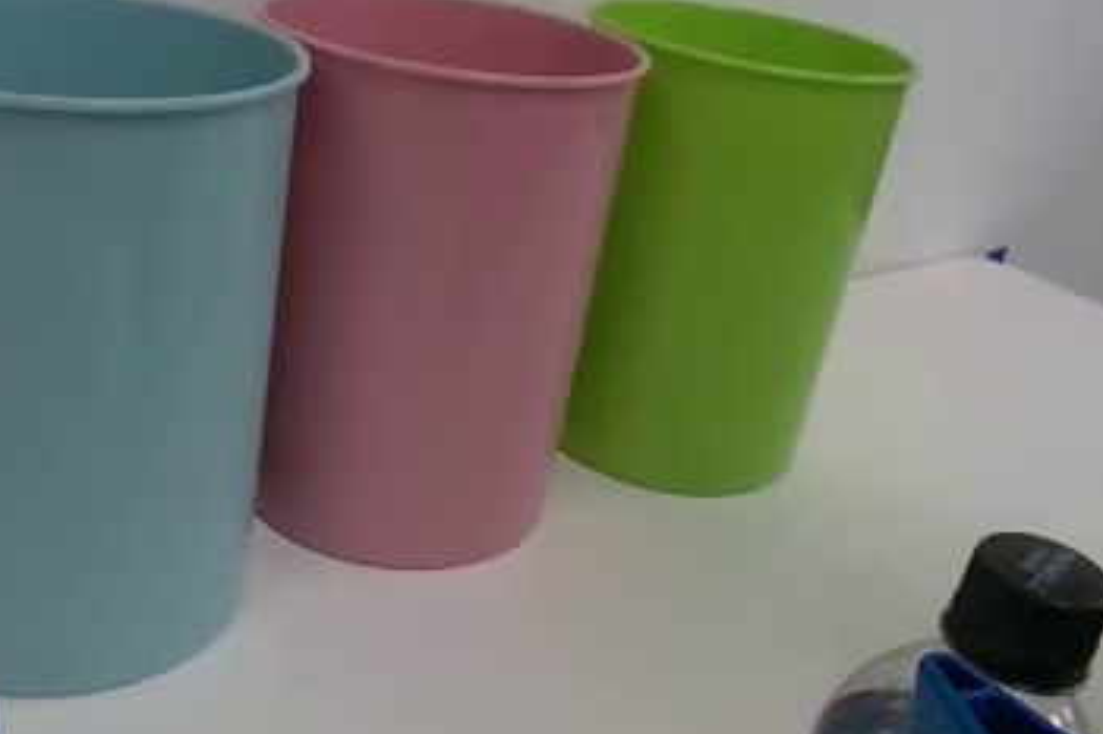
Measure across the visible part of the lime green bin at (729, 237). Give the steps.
Real size ≈ 26.0 cm
Opposite edges: (694, 497), (758, 13)
Size in pixels = sqrt((758 - 694)^2 + (497 - 13)^2) = 488 px
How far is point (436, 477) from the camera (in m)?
0.517
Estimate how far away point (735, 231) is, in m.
0.566
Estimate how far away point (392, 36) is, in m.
0.579
